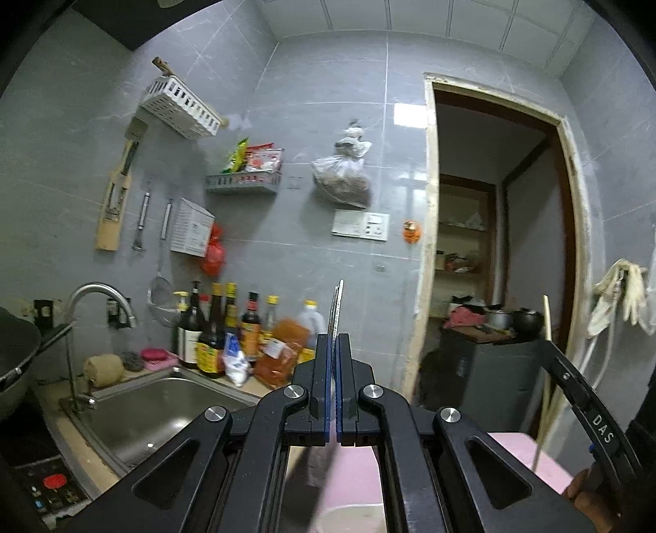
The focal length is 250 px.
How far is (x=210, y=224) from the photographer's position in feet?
2.446

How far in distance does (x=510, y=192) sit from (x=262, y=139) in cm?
186.2

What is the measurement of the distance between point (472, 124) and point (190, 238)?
6.047 feet

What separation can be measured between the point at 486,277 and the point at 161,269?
2.140 meters

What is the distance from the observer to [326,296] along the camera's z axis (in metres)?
0.784

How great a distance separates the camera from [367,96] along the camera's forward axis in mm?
790

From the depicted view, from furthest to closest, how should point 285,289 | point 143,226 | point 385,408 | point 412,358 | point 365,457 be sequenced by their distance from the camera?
point 285,289, point 412,358, point 143,226, point 365,457, point 385,408

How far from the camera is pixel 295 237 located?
812 millimetres

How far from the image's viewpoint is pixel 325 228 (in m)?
0.794

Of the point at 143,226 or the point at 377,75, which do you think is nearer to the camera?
the point at 143,226

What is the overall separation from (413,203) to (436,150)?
0.778 ft

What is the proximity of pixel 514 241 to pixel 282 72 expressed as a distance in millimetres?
1865

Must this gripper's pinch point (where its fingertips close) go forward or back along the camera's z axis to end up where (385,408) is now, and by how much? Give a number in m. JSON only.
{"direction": "back", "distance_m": 0.060}

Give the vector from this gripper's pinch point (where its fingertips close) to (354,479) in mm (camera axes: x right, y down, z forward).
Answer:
(40, 295, 180)

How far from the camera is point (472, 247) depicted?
1938 mm

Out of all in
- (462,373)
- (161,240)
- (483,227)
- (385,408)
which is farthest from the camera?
(483,227)

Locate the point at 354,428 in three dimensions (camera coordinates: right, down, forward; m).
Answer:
(0.008, 0.047, 0.068)

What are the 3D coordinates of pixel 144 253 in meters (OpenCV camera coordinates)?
(-0.516, -0.065, 0.560)

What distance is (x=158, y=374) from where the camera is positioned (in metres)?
0.535

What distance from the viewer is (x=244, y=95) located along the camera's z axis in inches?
32.95

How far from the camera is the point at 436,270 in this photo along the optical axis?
195.4 cm

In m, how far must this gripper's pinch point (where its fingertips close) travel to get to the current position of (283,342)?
0.581

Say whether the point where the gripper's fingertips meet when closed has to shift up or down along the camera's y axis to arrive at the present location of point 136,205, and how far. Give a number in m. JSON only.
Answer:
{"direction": "up", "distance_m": 0.225}

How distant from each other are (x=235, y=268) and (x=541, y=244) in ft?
5.458

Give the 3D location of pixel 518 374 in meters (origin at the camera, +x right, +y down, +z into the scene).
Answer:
(0.972, 0.504, 0.954)

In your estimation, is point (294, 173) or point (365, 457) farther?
point (294, 173)

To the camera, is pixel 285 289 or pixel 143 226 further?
pixel 285 289
